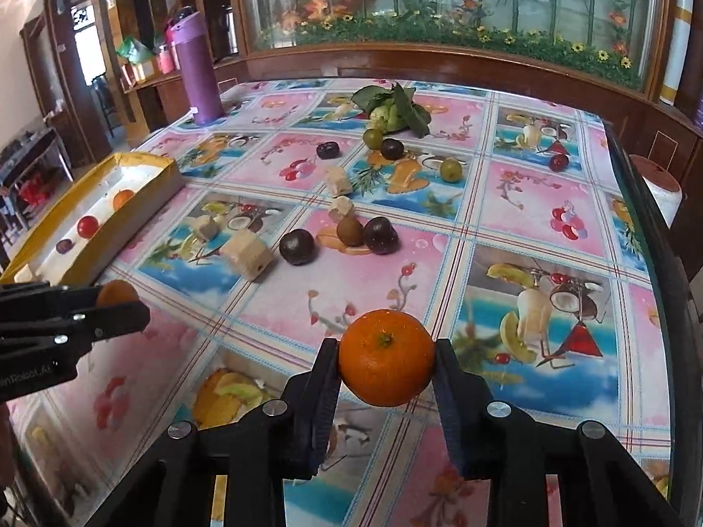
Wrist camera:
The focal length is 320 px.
If the mandarin @ (386,350) slides right in the image, does the sideways gap between it and the purple flask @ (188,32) get smaller? no
Suppose the arm on whichever side of the frame is closer handles the purple flask. Is that the right-side arm? no
Imagine walking toward the camera from a point far beyond both objects along its line of sight. Which would you reach first, the purple flask or the mandarin @ (386,350)? the purple flask
